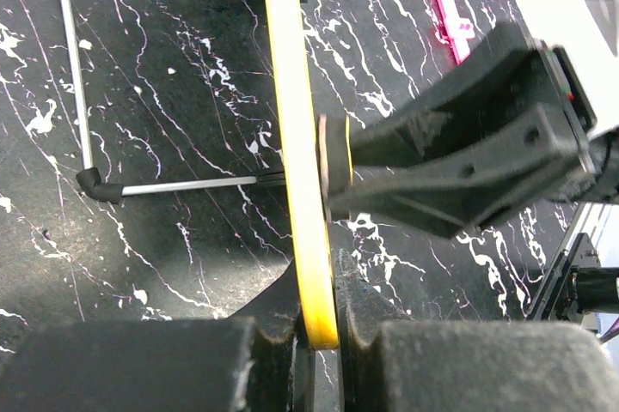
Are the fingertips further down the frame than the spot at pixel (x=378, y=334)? no
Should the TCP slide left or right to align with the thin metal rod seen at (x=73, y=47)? left
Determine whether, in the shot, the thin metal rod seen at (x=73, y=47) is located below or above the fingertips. above
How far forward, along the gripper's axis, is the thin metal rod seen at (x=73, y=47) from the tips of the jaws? 12.7 centimeters
